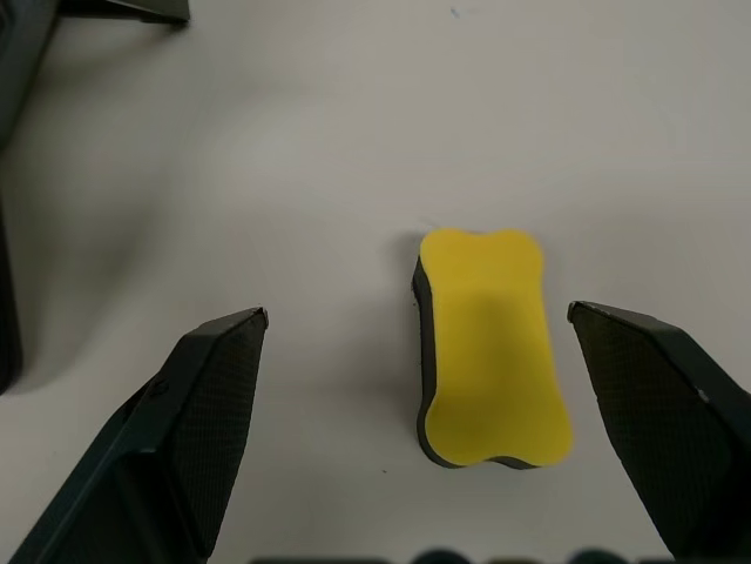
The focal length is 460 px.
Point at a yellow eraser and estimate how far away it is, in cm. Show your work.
Position in the image: (492, 346)
Opposite edges: (488, 232), (495, 460)
Size in pixels = sqrt((495 - 488)^2 + (460 - 232)^2) = 228 px
Physical size: about 6.9 cm
Depth = focal length * physical size / size in pixels = 460 * 6.9 / 228 = 13.9 cm
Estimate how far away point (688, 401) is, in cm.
6.7
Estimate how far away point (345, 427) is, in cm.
14.0
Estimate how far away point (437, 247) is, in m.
0.147
